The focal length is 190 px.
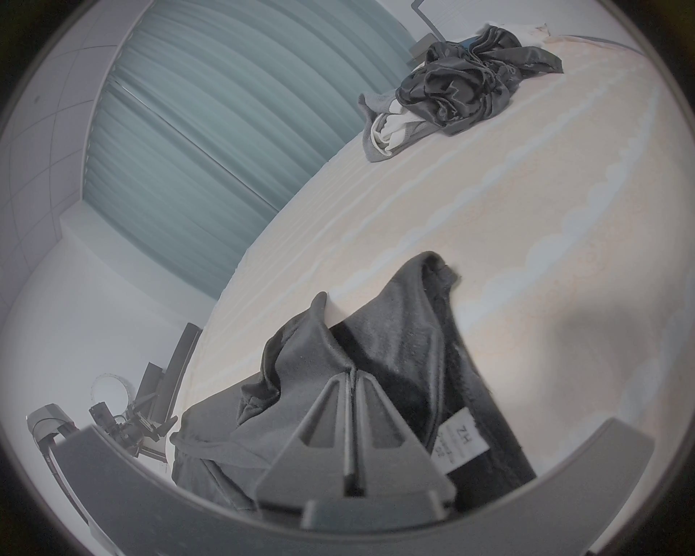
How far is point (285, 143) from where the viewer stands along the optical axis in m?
1.172

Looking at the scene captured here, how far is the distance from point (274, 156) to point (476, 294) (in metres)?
1.608

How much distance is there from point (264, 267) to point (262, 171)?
1231mm

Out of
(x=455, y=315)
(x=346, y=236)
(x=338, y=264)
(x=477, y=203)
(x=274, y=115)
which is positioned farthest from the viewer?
(x=274, y=115)

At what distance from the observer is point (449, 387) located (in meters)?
0.067

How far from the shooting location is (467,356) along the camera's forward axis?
6.9cm

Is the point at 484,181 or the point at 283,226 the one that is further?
the point at 283,226

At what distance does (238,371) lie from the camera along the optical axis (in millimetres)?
244

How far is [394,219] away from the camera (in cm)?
17.3

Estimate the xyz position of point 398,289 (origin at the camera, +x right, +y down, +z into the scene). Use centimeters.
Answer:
(2.9, 0.6, 10.3)

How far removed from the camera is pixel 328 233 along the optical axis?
27.7 centimetres

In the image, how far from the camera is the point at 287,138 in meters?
1.147

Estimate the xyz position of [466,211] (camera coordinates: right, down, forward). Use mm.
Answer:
(84, -47, 115)

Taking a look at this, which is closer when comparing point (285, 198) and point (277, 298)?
point (277, 298)

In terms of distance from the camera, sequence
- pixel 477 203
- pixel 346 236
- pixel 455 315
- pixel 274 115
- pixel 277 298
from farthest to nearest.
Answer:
pixel 274 115
pixel 277 298
pixel 346 236
pixel 477 203
pixel 455 315

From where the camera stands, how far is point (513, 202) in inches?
3.51

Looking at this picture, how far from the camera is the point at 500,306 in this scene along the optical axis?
7.2 centimetres

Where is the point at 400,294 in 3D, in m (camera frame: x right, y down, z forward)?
(0.030, 0.009, 0.102)

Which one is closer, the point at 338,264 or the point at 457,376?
the point at 457,376

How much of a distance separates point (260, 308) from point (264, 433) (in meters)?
0.235

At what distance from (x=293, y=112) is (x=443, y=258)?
5.052ft

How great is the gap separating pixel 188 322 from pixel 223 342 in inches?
86.21

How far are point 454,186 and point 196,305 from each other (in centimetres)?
275.4
